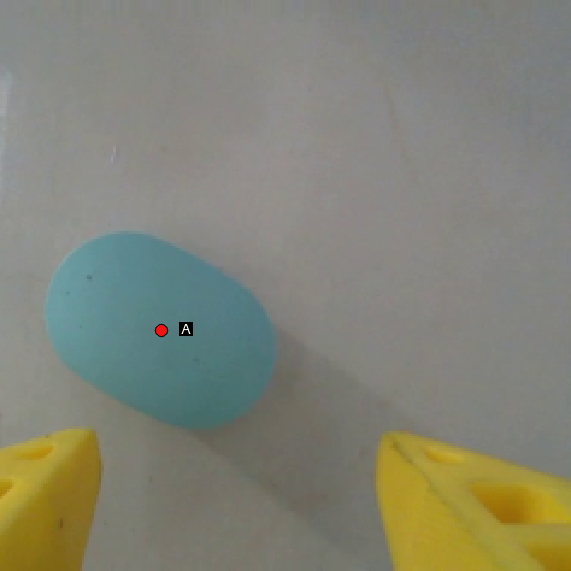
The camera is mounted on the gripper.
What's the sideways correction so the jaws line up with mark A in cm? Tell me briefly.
About 1.9 cm left, I think.

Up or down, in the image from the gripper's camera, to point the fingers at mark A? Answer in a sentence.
Go up to aim at mark A.

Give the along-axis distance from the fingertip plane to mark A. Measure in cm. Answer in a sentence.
I'd say 2.8 cm.

